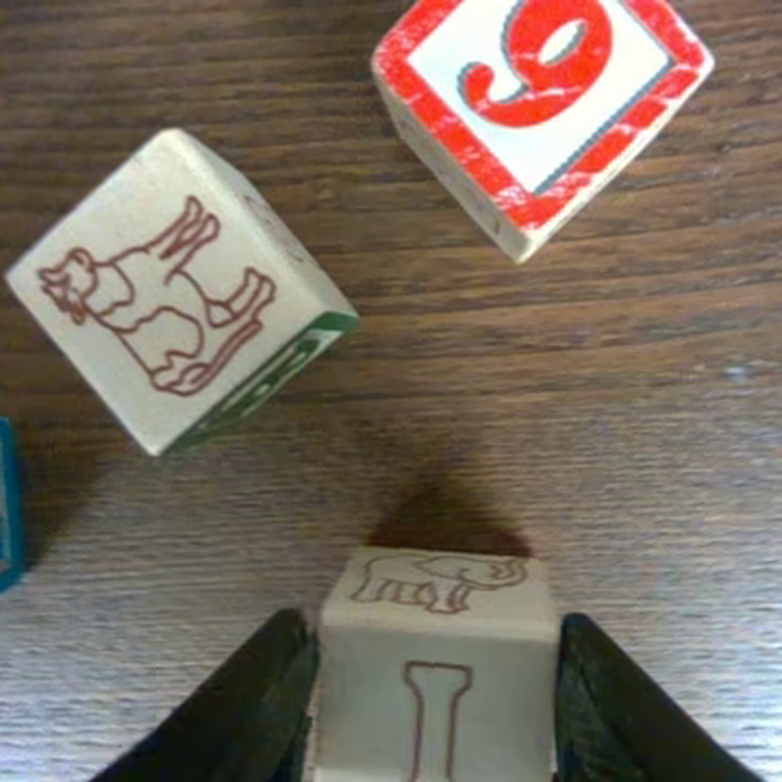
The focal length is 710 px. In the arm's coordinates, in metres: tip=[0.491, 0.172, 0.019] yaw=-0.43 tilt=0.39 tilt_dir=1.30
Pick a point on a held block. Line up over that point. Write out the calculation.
Held block: at (435, 654)
Going straight down, the gripper lands at: (426, 647)
Error right in the picture ≈ 0.001 m
Error up in the picture ≈ 0.002 m
Picture right, in the arm's axes = (cos(yaw), sin(yaw)) = (cos(-0.43), sin(-0.43)) = (0.909, -0.417)
Picture up, in the arm's axes = (-sin(yaw), cos(yaw)) = (0.417, 0.909)
Move = error right * picture right + error up * picture up = 0.001 * (0.909, -0.417) + 0.002 * (0.417, 0.909) = (0.002, 0.001) m
New position = tip + move = (0.491, 0.172) + (0.002, 0.001) = (0.493, 0.173) m
Distance to move = sqrt(0.002^2 + 0.001^2) = 0.002 m
Lined up before moving (within 0.02 m)? 0.002 < 0.02, so yes
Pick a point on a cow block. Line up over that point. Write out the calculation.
Cow block: at (179, 287)
Going straight down, the gripper lands at: (426, 647)
Error right in the picture ≈ -0.031 m
Error up in the picture ≈ 0.048 m
Picture right, in the arm's axes = (cos(yaw), sin(yaw)) = (cos(-0.43), sin(-0.43)) = (0.909, -0.417)
Picture up, in the arm's axes = (-sin(yaw), cos(yaw)) = (0.417, 0.909)
Move = error right * picture right + error up * picture up = -0.031 * (0.909, -0.417) + 0.048 * (0.417, 0.909) = (-0.008, 0.057) m
New position = tip + move = (0.491, 0.172) + (-0.008, 0.057) = (0.483, 0.229) m
Distance to move = sqrt((-0.008)^2 + 0.057^2) = 0.058 m
Lined up before moving (within 0.02 m)? 0.058 >= 0.02, so no
